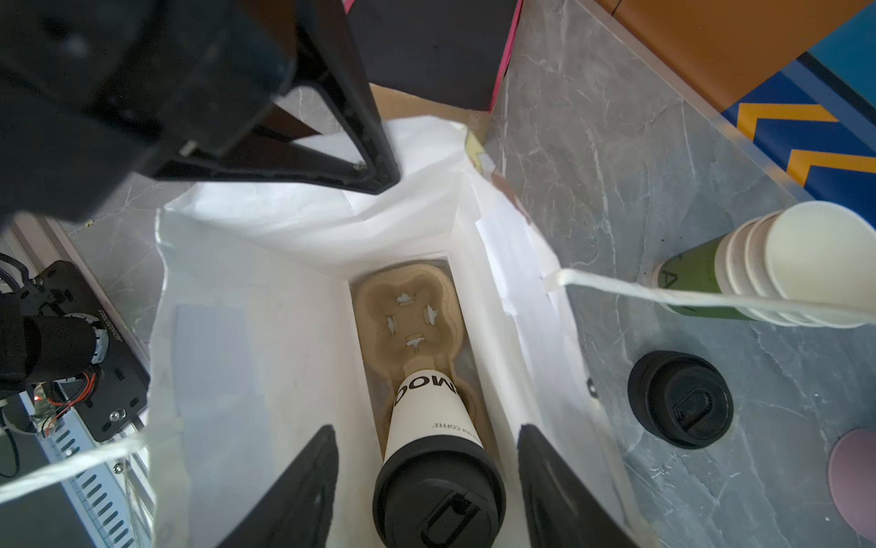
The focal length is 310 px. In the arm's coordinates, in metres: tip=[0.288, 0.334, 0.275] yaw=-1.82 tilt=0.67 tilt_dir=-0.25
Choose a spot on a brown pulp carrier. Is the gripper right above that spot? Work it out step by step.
Brown pulp carrier: at (408, 317)
Going straight down, the gripper lands at: (430, 372)
Error right in the image ~ -0.025 m
Error up in the image ~ 0.051 m
Image right, in the arm's axes = (cos(yaw), sin(yaw)) = (cos(-1.82), sin(-1.82)) = (-0.247, -0.969)
Image up, in the arm's axes = (-sin(yaw), cos(yaw)) = (0.969, -0.247)
Move = error right * image right + error up * image up = -0.025 * (-0.247, -0.969) + 0.051 * (0.969, -0.247) = (0.056, 0.012) m
New position = tip + move = (0.288, 0.334) + (0.056, 0.012) = (0.344, 0.346) m
Distance to move = sqrt(0.056**2 + 0.012**2) = 0.057 m
Lined up (within 0.02 m)? 0.057 >= 0.02, so no
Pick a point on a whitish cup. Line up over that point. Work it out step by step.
Whitish cup: at (436, 418)
Going straight down, the gripper lands at: (430, 372)
Error right in the image ~ 0.005 m
Error up in the image ~ -0.023 m
Image right, in the arm's axes = (cos(yaw), sin(yaw)) = (cos(-1.82), sin(-1.82)) = (-0.247, -0.969)
Image up, in the arm's axes = (-sin(yaw), cos(yaw)) = (0.969, -0.247)
Move = error right * image right + error up * image up = 0.005 * (-0.247, -0.969) + (-0.023) * (0.969, -0.247) = (-0.024, 0.001) m
New position = tip + move = (0.288, 0.334) + (-0.024, 0.001) = (0.264, 0.335) m
Distance to move = sqrt((-0.024)**2 + 0.001**2) = 0.024 m
Already lined up (within 0.02 m)? 0.024 >= 0.02, so no
